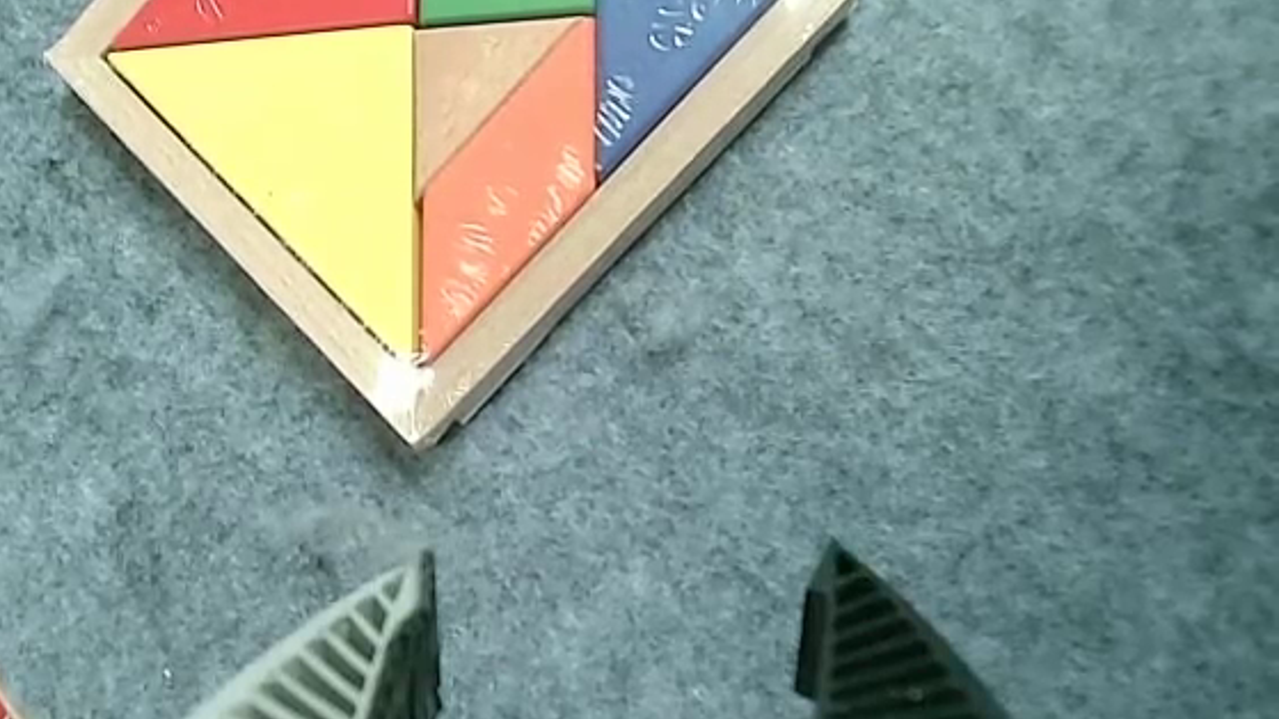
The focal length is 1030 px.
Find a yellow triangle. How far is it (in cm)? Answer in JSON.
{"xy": [300, 120], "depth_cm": 23.3}
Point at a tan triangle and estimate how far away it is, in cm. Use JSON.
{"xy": [472, 67], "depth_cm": 22.5}
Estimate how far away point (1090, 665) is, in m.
0.20
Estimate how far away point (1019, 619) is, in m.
0.20
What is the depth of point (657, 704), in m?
0.21
